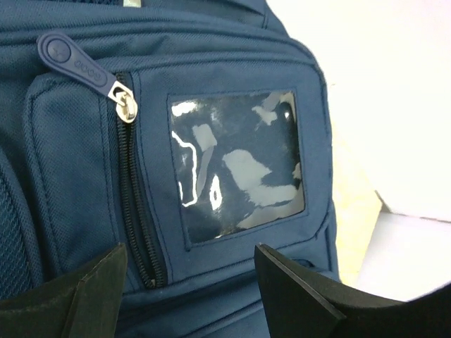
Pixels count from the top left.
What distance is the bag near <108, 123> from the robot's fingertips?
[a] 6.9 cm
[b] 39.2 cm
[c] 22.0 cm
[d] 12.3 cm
a
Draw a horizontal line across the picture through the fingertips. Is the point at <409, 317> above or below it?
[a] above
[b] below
b
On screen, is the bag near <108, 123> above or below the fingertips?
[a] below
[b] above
b
